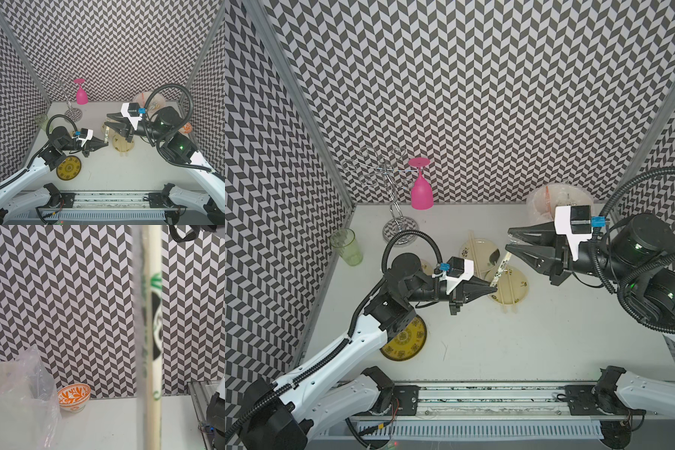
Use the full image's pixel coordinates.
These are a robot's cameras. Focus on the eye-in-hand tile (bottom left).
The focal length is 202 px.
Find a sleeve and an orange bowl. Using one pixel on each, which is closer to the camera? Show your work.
Sleeve: at (149, 318), depth ~ 5.7 cm
Orange bowl: at (74, 394), depth ~ 68.3 cm
Comparison: 5.7 < 68.3
Closer: sleeve
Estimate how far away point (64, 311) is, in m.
0.65
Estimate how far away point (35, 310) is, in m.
0.65
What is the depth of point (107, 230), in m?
0.55
